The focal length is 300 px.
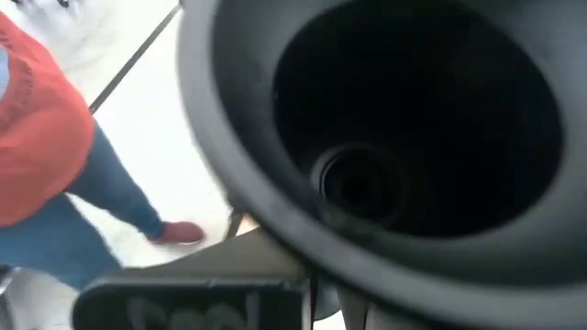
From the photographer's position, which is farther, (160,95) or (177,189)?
(160,95)

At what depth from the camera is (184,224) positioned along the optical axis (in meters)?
1.457

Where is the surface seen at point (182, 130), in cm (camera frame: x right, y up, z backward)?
(-67.6, 21.6, -180.3)

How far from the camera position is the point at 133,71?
2.122m

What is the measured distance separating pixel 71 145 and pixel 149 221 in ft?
2.150

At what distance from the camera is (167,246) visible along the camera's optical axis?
146.4 cm

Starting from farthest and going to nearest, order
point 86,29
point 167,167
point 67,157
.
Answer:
point 86,29 > point 167,167 > point 67,157

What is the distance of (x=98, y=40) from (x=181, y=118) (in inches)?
47.27

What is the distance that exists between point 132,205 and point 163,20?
6.545 feet

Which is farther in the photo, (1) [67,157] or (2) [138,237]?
(2) [138,237]

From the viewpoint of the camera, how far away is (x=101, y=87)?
203.8 centimetres

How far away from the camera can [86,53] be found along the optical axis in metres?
2.261

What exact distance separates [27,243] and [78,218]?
11.8cm

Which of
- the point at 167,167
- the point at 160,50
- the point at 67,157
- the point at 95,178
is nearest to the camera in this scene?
the point at 67,157

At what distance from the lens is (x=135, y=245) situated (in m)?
1.483

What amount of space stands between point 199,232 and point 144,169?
532 mm

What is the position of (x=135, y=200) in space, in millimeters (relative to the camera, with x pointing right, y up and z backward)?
(-558, -121, -1045)

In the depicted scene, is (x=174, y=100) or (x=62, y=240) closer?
(x=62, y=240)

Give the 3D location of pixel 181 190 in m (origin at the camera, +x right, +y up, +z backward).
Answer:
(-0.603, -0.129, -1.596)

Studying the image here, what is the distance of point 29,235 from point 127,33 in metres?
2.245

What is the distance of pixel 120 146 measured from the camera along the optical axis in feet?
5.792

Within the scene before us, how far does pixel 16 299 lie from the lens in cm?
136.3

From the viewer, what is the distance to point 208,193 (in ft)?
5.189
